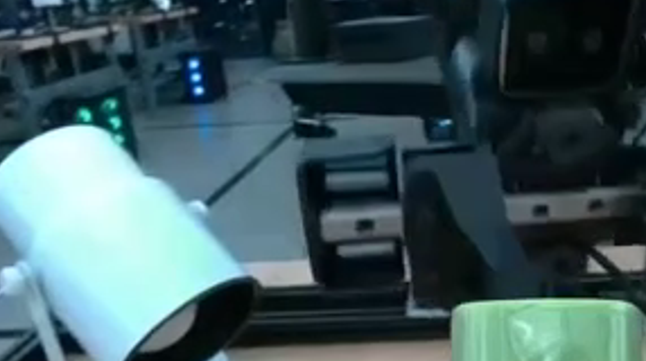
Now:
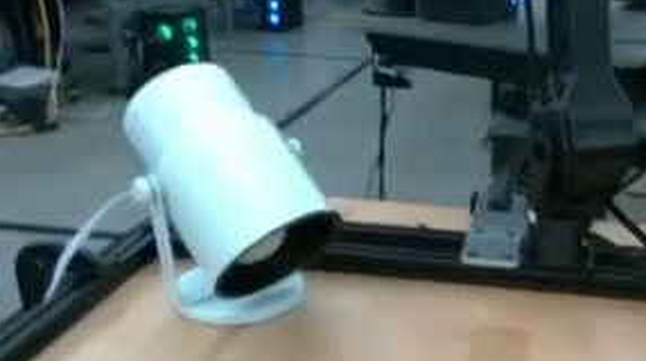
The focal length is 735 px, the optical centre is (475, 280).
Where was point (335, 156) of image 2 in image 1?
[268, 221]
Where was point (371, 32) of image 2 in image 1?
[286, 82]
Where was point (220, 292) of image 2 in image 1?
out of view
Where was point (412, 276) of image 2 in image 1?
[354, 338]
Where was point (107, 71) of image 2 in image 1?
hidden
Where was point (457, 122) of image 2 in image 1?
hidden
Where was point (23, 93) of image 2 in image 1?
out of view
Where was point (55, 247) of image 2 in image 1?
out of view
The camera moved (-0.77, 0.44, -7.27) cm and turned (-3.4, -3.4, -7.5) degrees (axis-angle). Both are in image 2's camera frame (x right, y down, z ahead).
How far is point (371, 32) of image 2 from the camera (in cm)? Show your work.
Match in image 1: (286, 82)
Lens distortion: small
Without the rotation = (286, 82) rotated by (3.4, 3.4, 7.5) degrees = (359, 17)
Shift in y = 17 - 32 = -15 px
Pixels from centre = 17 - 280 = -263 px
Depth = (focal length * move down - pixels from centre * move ahead) / shift = (735 * 0.44 - (-263) * (-7.27)) / (-15) = (323.4 - 1912.01) / (-15) = -1588.61 / (-15) = 105.9 cm
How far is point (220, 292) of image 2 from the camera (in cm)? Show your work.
Match in image 1: out of view, so can't triangulate
Depth ≈ 53.9 cm
